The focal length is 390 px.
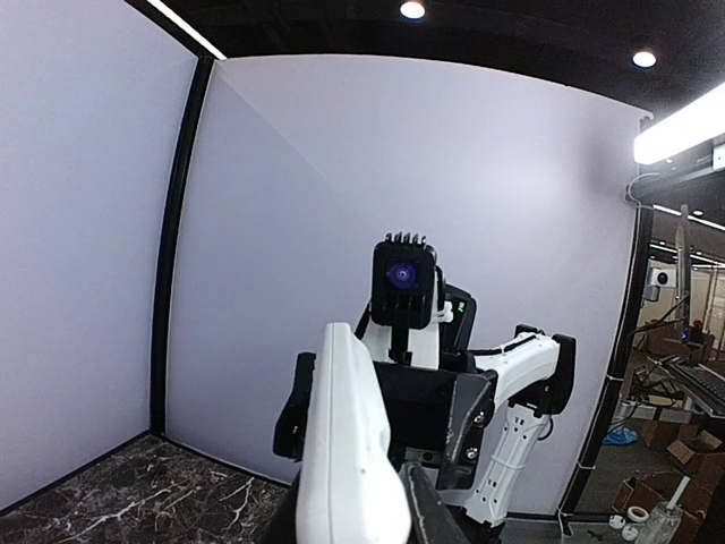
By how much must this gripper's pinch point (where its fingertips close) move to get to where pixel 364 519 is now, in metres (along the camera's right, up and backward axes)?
(-0.001, 0.011, 0.034)

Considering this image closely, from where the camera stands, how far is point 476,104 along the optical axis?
27.44 inches

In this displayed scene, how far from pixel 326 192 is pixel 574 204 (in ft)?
1.63

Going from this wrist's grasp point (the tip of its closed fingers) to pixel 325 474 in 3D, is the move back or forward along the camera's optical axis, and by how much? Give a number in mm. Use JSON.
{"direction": "back", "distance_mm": 20}

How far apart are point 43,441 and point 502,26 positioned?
2.97m

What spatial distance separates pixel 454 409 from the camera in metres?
0.18

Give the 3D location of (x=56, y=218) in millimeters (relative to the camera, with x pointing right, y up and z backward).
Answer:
(-519, 97, -537)

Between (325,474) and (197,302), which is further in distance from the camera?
(197,302)

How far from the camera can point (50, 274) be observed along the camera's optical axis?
1.779 ft

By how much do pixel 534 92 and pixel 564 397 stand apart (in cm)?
57.6

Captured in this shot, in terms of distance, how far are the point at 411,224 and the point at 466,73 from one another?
338 mm

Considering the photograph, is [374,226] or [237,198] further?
[237,198]

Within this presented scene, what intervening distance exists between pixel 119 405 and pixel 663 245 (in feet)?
4.01

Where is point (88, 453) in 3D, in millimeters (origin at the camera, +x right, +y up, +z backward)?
(-573, -390, -645)

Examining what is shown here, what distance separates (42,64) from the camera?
1.379 feet

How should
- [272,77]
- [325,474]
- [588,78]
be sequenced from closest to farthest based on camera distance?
1. [325,474]
2. [272,77]
3. [588,78]

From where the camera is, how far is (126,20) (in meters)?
0.56

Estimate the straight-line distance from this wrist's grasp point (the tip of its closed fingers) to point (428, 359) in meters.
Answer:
0.16

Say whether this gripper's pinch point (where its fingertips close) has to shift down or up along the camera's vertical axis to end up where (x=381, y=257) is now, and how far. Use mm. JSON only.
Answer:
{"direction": "up", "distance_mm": 63}

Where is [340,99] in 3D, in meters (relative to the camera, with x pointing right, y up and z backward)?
(-0.026, 0.366, -0.760)

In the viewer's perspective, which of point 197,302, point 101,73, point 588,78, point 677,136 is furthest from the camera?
point 588,78

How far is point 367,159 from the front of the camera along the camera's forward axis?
75.2 centimetres

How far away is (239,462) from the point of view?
2.791ft

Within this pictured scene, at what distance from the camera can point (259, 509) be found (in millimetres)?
648

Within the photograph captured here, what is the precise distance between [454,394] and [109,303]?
2.493 ft

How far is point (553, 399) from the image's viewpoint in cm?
47.8

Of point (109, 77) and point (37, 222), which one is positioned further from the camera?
point (109, 77)
